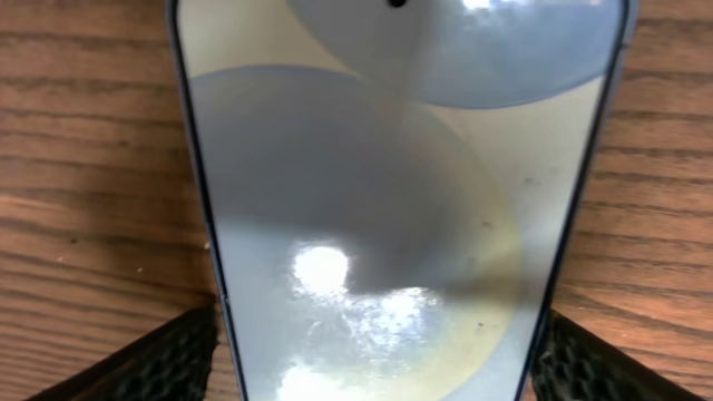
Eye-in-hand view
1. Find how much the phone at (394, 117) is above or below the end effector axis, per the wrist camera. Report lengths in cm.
5.5 cm up
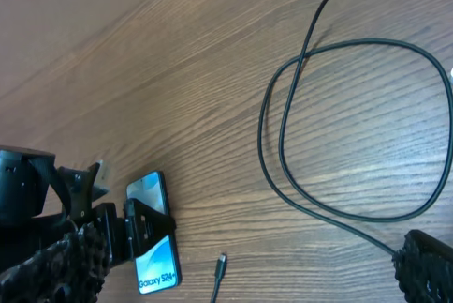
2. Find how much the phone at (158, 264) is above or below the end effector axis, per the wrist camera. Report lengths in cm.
25.3 cm down
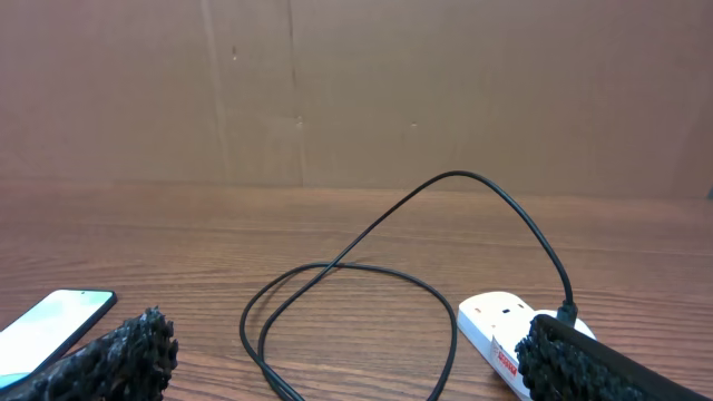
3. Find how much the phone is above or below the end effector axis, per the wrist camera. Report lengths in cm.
18.2 cm down
